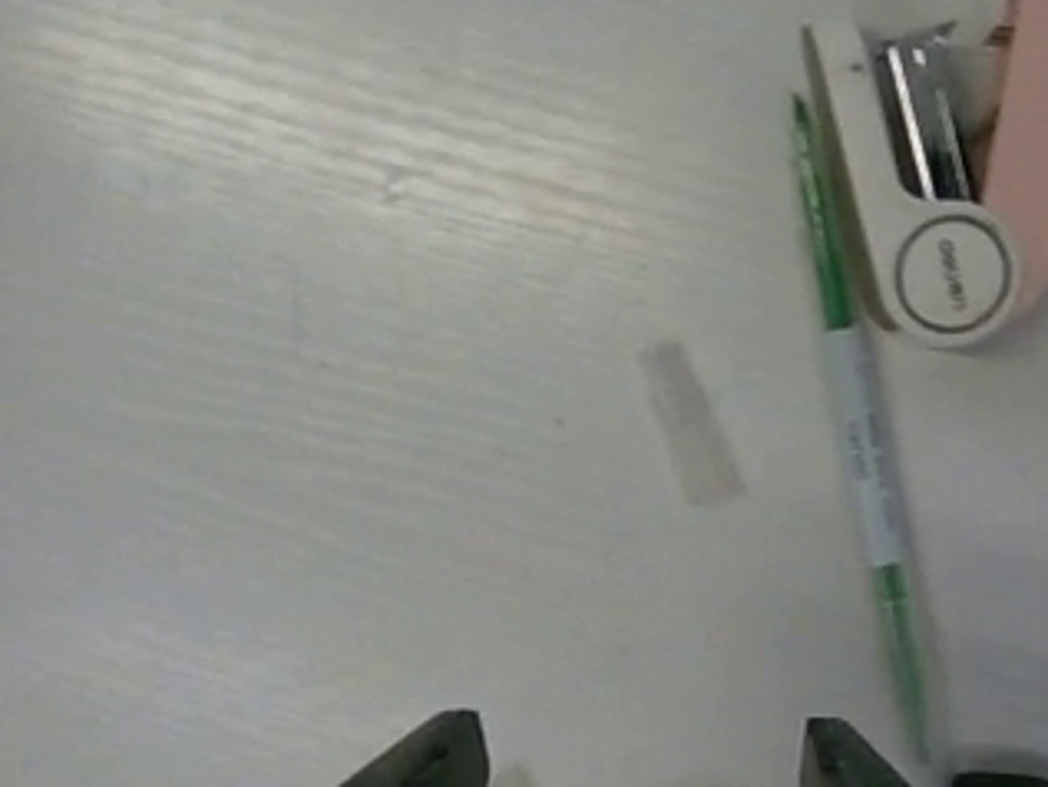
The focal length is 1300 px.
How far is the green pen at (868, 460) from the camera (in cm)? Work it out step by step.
Physical span ≈ 13.9 cm
Endpoints: (799, 96), (927, 765)
Apparent span = sqrt((927 - 799)^2 + (765 - 96)^2) = 681 px
Distance from the camera = focal length * physical span / apparent span = 1300 * 13.9 / 681 = 26.5 cm
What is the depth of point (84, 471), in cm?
28.3
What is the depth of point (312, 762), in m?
0.293
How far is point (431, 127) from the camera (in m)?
0.260
